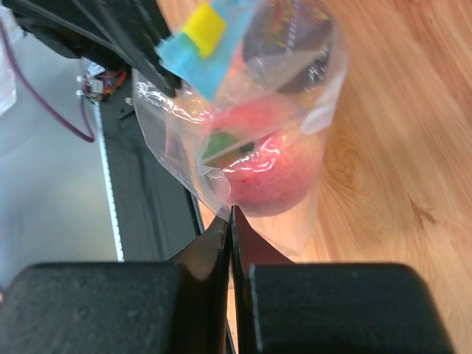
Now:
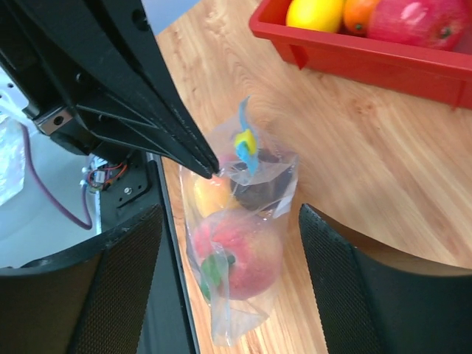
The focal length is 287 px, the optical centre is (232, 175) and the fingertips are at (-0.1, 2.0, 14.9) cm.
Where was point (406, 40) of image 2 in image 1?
out of view
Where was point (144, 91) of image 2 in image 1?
out of view
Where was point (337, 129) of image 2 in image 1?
[377, 23]
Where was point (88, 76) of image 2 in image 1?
out of view
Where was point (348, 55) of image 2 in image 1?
out of view
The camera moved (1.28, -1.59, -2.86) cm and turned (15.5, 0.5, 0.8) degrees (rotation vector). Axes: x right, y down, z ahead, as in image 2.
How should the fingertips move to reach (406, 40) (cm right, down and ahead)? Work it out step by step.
In image 1: out of view, so can't triangulate
Depth: about 25.0 cm
Right of the camera: about 15.4 cm
Down from the camera: about -11.9 cm
Offset = (right, down, depth) - fingertips = (15.4, -11.9, 25.0) - (-0.1, 2.0, 14.9) = (15.5, -13.9, 10.1) cm
Would closing now pinch that exact spot? no
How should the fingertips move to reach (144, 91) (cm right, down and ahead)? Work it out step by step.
In image 1: out of view, so can't triangulate
Depth: about 13.0 cm
Right of the camera = (x - centre x) * depth / focal length = (144 - 232) * 13.0 / 287 = -4.0 cm
Down from the camera = (y - centre y) * depth / focal length = (91 - 175) * 13.0 / 287 = -3.8 cm
Offset = (right, down, depth) - fingertips = (-4.0, -3.8, 13.0) - (-0.1, 2.0, 14.9) = (-3.9, -5.8, -1.9) cm
Would closing now pinch that exact spot? no
